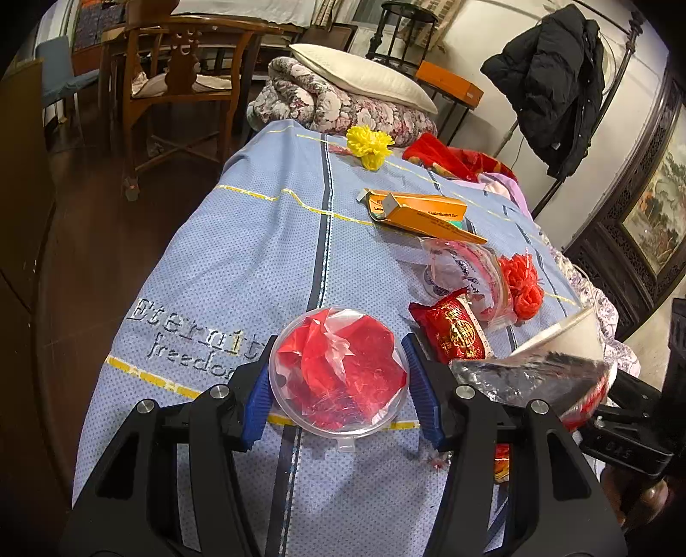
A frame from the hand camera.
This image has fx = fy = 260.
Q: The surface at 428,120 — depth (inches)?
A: 43.2 inches
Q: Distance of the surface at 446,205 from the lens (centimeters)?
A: 23.9 centimeters
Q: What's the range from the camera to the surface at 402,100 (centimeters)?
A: 93.0 centimeters
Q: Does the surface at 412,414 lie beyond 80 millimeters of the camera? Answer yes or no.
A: Yes
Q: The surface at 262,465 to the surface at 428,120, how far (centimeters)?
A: 139.1 centimeters
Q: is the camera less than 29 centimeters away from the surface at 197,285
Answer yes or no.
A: Yes
